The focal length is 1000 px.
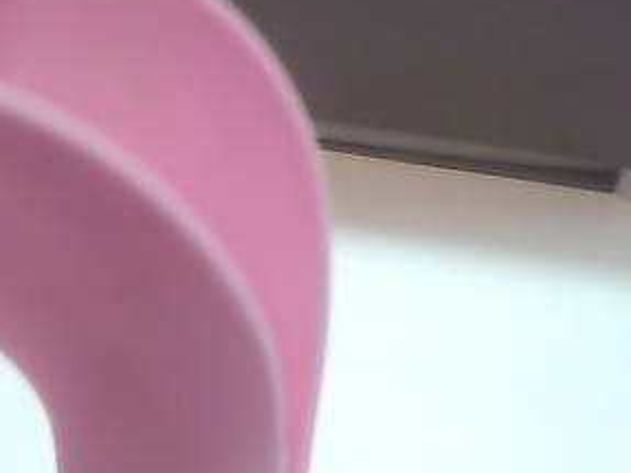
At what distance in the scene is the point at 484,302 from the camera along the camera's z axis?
1.600 feet

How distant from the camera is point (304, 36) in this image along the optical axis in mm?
576

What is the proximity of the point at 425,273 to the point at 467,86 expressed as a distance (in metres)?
0.138

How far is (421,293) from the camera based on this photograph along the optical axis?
0.486 m

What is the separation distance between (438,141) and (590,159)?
0.090 metres

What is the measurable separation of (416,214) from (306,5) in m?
0.133

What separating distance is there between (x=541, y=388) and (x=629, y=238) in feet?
0.572

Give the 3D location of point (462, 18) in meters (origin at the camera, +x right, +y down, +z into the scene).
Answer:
(0.081, -0.121, 0.565)

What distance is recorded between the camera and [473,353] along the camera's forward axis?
1.467ft

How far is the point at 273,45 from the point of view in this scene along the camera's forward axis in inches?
22.84

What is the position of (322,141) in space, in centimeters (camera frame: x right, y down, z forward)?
(0.4, -5.8, 61.5)

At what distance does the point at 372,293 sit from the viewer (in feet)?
1.574

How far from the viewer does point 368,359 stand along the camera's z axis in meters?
0.430

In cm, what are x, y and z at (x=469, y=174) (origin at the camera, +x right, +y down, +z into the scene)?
(9.4, -3.8, 62.2)

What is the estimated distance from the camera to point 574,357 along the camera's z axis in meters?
0.455

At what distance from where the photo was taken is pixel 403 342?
44.6 cm
